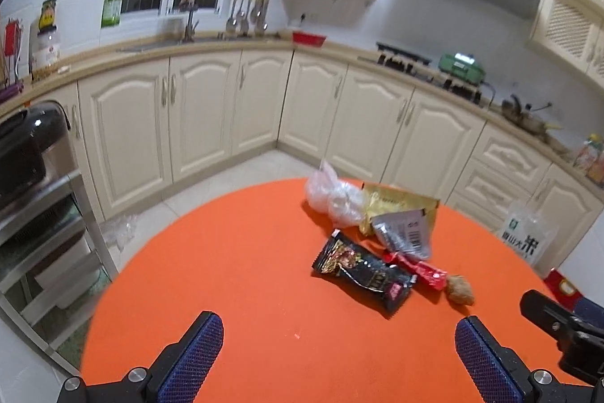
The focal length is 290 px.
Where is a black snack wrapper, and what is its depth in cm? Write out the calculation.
Location: (364, 272)
Edge pixels: (322, 248), (407, 298)
Apparent size = √((407 - 322)² + (298 - 248)²) = 99 px
Physical size ≈ 10.9 cm
Distance = focal length · physical size / apparent size = 290 · 10.9 / 99 = 31.9 cm
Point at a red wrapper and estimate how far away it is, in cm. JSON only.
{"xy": [420, 268], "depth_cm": 33.2}
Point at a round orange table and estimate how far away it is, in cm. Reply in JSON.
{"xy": [255, 371], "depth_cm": 20.9}
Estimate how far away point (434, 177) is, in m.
1.592
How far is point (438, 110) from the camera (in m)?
1.381
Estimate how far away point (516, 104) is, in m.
1.265
